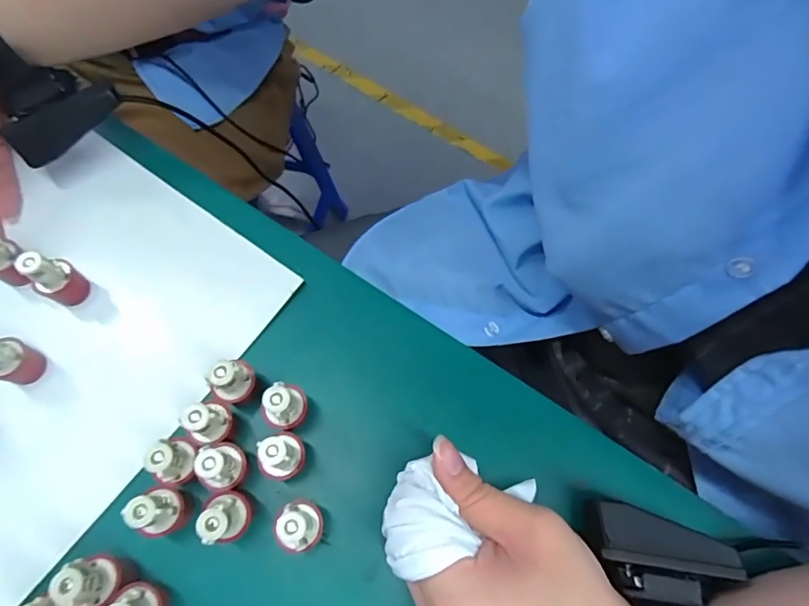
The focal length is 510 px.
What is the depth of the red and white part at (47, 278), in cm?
29.6
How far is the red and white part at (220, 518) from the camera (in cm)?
25.2
